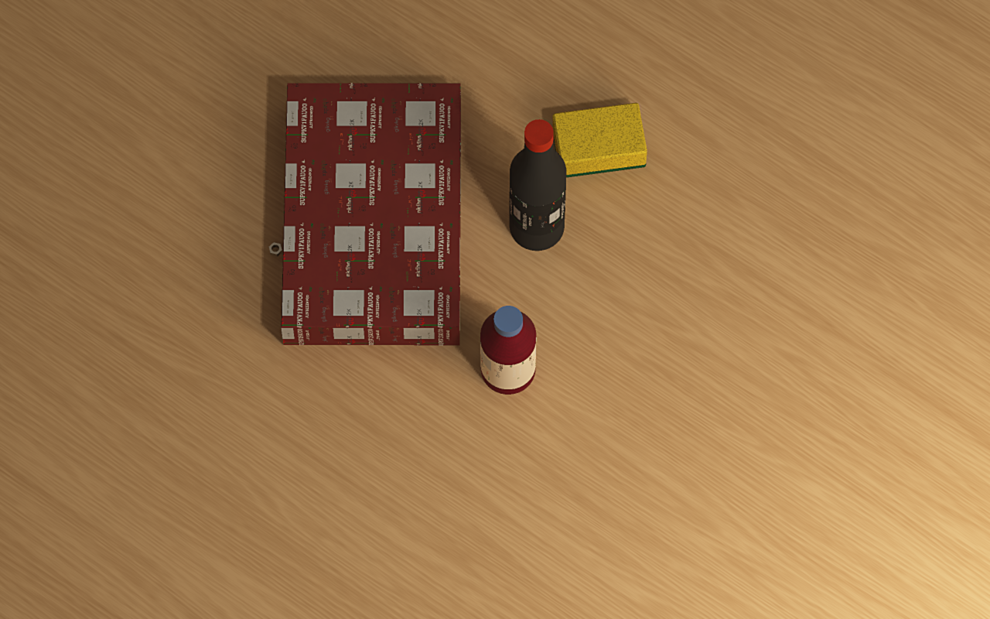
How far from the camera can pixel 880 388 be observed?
415.0 cm

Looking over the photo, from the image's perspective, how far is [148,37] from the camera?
431.9 centimetres

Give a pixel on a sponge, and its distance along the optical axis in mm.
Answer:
(600, 139), 4225 mm

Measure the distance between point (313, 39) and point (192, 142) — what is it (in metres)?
0.182

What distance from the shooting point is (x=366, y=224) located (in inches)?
164.26

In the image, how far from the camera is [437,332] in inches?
162.89

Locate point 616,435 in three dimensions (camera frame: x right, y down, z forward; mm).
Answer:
(129, 133, 4129)

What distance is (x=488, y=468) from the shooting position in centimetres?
411.4

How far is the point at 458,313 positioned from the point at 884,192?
1.625 ft

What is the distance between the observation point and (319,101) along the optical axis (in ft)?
13.879

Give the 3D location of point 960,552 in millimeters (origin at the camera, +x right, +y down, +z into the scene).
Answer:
(488, 254, 4076)

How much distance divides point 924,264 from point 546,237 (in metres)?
0.411

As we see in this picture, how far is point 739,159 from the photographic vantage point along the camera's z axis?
425.8cm

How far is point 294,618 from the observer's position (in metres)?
4.048

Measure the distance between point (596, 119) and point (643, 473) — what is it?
40.2cm
